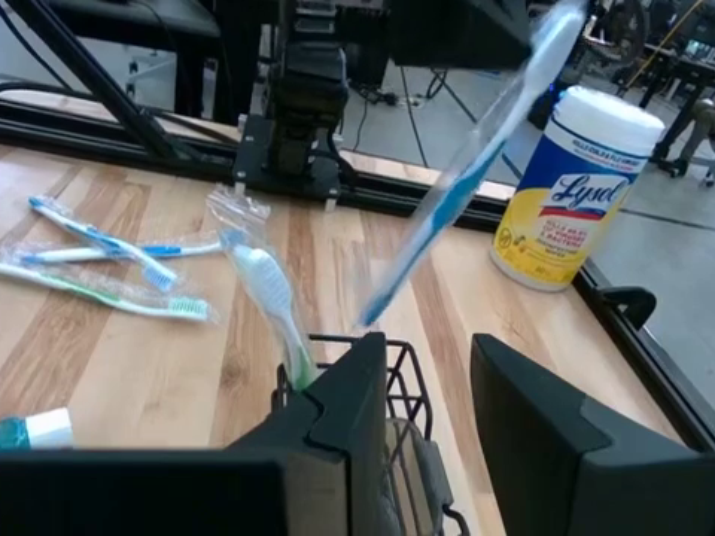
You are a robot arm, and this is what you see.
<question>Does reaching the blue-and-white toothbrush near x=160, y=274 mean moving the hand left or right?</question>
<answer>left</answer>
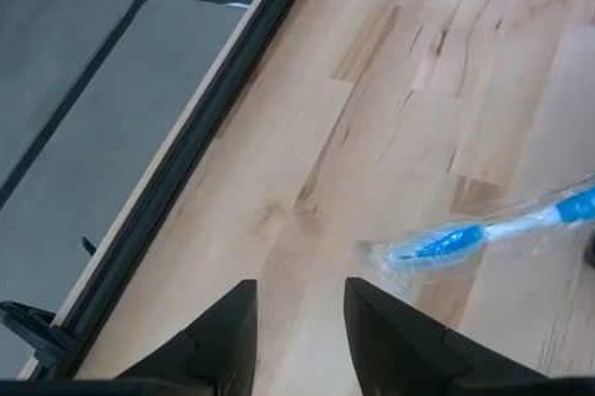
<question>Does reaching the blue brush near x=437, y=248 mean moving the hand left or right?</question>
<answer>right</answer>
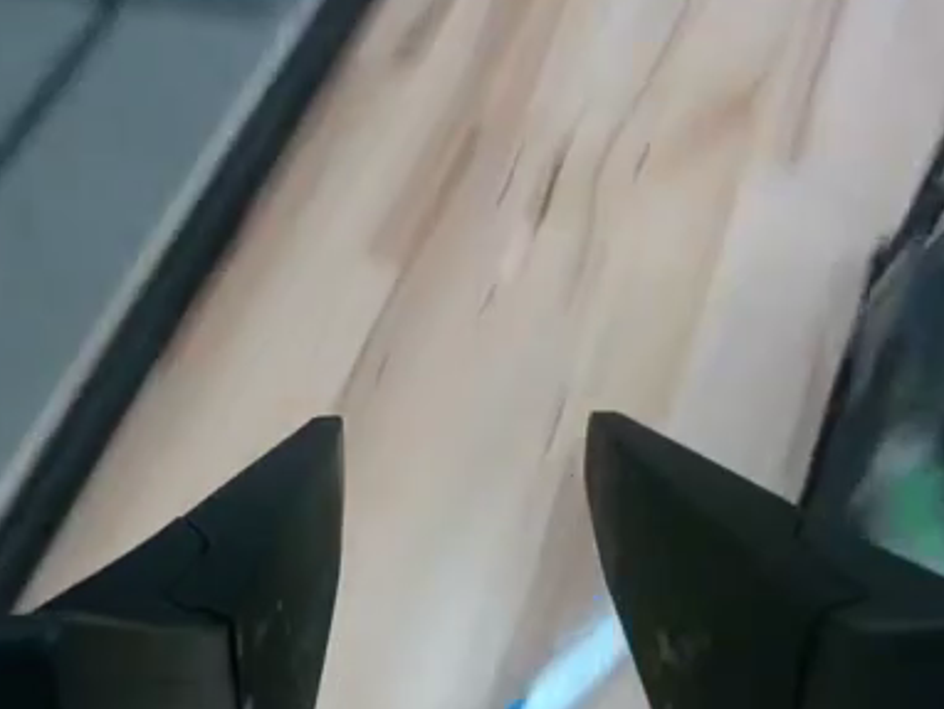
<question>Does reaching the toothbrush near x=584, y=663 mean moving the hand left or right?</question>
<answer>right</answer>
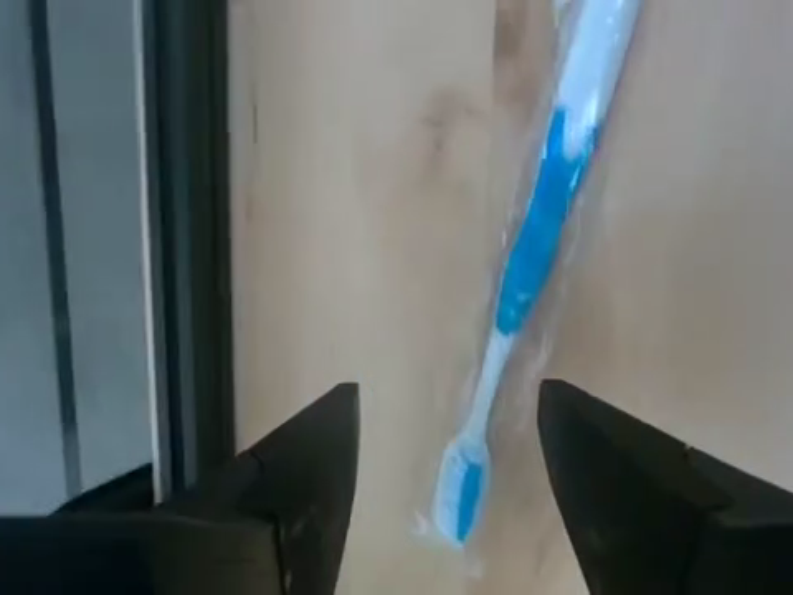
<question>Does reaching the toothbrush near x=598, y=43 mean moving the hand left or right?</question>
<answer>right</answer>
